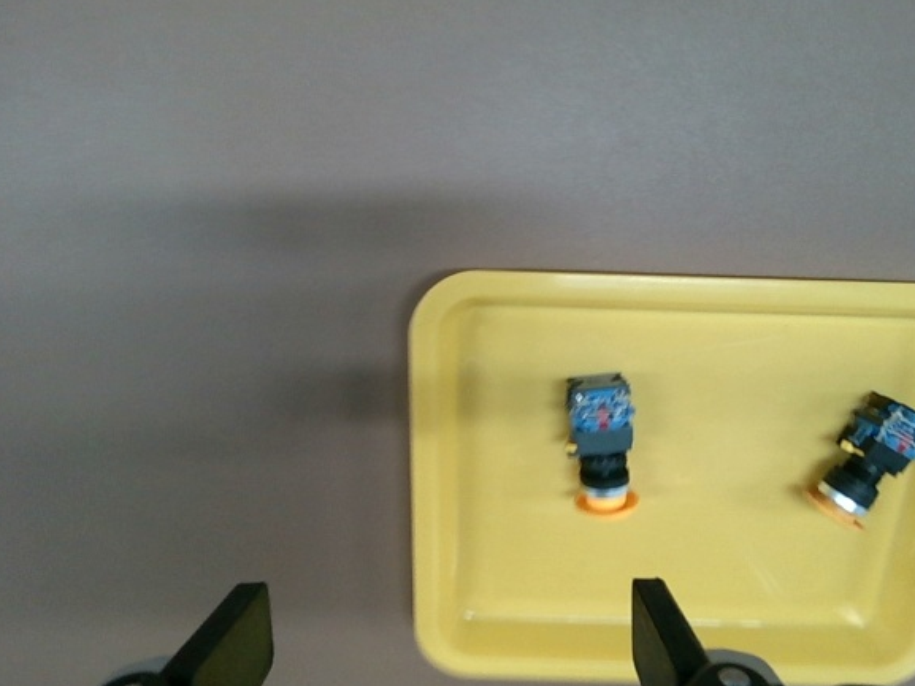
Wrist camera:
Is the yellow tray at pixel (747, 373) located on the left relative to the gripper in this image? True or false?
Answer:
false
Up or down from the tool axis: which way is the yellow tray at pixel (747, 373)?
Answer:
up
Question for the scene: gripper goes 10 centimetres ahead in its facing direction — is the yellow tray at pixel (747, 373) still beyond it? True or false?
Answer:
true
